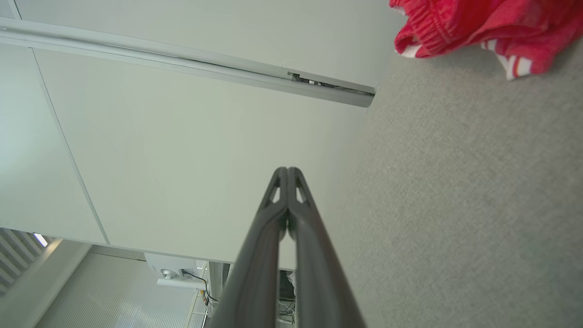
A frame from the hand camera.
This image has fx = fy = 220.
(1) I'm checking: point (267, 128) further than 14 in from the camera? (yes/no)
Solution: Yes.
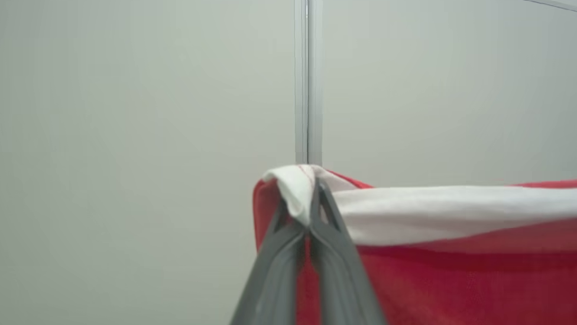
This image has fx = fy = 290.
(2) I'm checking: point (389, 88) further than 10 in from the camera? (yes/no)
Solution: Yes.
